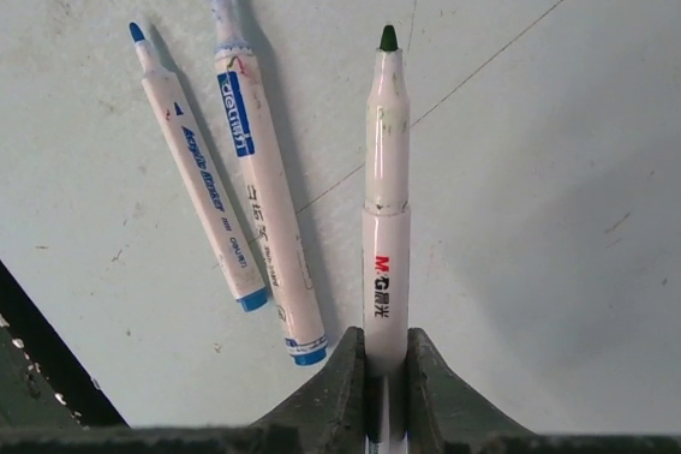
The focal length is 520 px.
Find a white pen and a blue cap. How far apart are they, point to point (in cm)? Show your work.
White pen: at (177, 121), depth: about 18.6 cm
Blue cap: at (255, 299), depth: about 20.0 cm
Difference across the image: about 6.9 cm
Depth difference = 20.0 - 18.6 = 1.4 cm
Total distance = sqrt(difference across the image^2 + depth difference^2) = sqrt(6.9^2 + 1.4^2) = 7.0 cm
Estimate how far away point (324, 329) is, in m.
0.206
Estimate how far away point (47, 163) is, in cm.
21.6
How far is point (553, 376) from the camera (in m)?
0.190
